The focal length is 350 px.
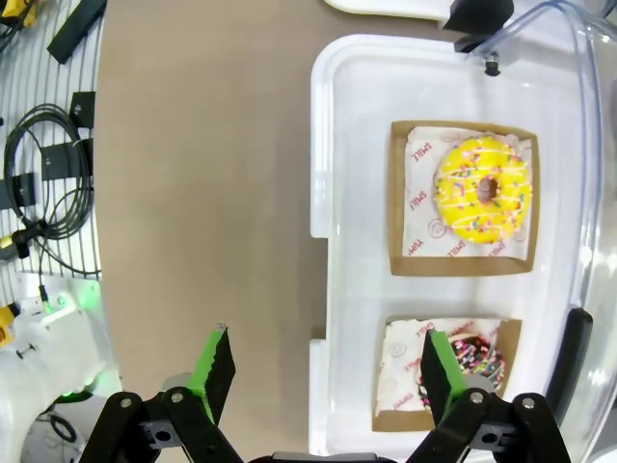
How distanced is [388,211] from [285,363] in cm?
18.7

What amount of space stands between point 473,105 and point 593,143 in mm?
158

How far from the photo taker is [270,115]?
1.011 feet

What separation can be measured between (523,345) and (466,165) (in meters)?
0.214

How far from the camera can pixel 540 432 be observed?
0.067m

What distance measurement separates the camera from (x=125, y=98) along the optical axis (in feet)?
1.030

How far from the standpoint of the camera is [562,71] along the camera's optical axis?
0.262 meters

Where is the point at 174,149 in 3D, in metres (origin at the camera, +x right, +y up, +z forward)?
(-0.131, 0.089, 0.320)

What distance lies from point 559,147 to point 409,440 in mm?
362

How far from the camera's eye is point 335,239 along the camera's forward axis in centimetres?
31.1

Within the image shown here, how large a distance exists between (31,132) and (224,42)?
443 millimetres

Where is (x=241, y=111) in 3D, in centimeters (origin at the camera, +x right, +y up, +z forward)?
(-6.2, 12.0, 30.9)

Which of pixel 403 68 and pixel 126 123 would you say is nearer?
pixel 403 68

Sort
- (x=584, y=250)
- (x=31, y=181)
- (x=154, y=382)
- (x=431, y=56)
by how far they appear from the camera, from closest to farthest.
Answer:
(x=431, y=56) < (x=584, y=250) < (x=154, y=382) < (x=31, y=181)

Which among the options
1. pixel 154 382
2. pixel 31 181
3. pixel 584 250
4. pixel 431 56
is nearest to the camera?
pixel 431 56

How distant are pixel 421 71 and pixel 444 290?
20.6cm

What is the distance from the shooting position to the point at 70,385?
436 mm

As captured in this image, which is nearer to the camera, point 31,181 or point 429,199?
point 429,199

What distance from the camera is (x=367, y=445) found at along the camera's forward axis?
0.355 meters

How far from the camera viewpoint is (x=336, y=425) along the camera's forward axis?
0.355 metres

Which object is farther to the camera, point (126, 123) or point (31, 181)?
point (31, 181)

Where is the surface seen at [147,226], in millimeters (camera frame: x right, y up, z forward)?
(-165, 14, 336)

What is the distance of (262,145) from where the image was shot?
1.029ft
